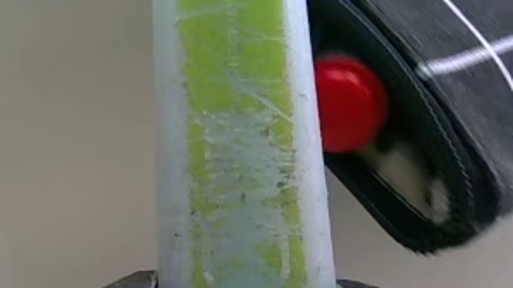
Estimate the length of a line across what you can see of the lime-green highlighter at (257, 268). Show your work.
Physical span: about 2.3 cm
Endpoints: (160, 271), (332, 266)
Span in the image = sqrt((332 - 160)^2 + (271 - 266)^2) = 172 px
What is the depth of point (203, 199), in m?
0.09
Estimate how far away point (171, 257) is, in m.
0.09
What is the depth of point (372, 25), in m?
0.14
